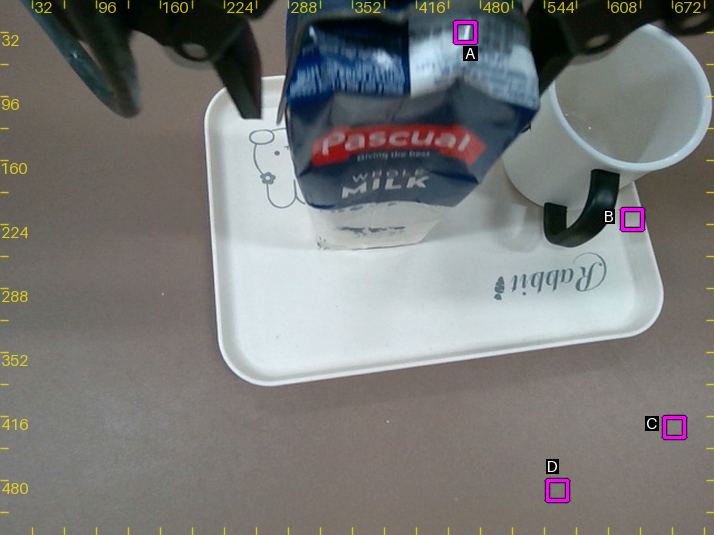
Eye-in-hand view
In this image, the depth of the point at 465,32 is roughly 0.10 m.
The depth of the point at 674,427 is 0.29 m.
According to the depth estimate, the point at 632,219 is 0.31 m from the camera.
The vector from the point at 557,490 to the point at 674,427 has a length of 0.09 m.
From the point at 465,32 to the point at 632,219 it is 0.28 m.
